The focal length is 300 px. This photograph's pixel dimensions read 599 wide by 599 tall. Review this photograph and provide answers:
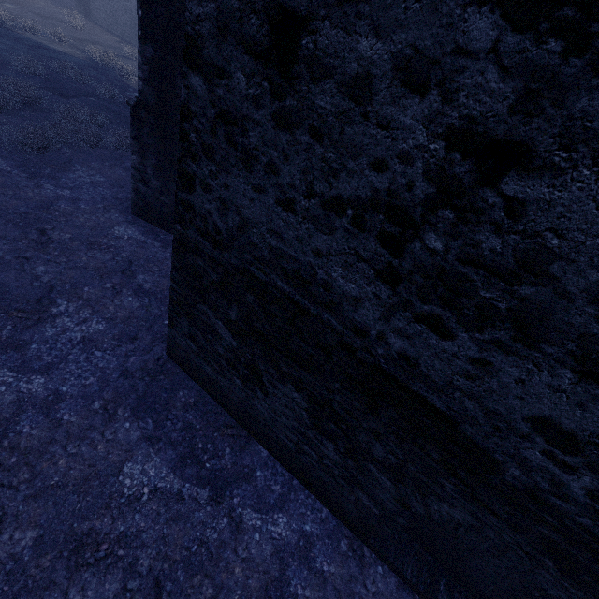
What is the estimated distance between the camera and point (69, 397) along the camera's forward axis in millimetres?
3604

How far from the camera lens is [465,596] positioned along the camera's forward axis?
3299 millimetres

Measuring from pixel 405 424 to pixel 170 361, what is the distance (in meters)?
3.38

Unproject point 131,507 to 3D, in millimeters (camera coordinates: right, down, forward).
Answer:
(-1713, 2124, 3055)

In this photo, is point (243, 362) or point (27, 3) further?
point (27, 3)

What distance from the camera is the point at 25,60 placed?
412 inches

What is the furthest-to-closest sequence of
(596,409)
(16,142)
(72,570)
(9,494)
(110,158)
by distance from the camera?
(110,158), (16,142), (9,494), (72,570), (596,409)

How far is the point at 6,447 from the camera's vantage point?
3080 mm

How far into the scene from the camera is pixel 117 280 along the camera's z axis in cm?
513

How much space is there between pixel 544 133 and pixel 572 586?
2.94 m

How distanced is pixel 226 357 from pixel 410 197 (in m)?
2.62

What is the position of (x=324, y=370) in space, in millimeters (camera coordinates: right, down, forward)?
(214, 609, 2582)

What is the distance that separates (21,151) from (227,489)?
8.76m

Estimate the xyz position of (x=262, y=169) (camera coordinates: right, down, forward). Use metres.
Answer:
(-0.26, -0.93, 2.14)

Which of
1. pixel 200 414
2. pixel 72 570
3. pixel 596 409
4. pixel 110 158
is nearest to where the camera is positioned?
pixel 596 409

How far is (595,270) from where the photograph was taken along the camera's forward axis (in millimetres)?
1311

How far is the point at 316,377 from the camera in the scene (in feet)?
8.80

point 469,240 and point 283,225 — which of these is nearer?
point 469,240

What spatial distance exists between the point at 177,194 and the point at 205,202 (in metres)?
0.40

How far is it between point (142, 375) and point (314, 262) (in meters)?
3.21

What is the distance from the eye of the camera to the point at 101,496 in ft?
9.98

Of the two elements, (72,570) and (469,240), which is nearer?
(469,240)

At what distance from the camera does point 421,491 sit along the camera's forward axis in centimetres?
254
